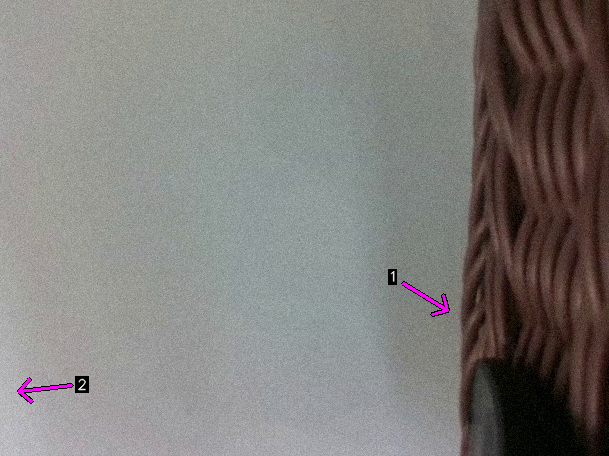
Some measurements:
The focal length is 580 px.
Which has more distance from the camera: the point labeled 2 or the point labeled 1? The point labeled 1
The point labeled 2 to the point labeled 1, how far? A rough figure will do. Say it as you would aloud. Twenty centimetres
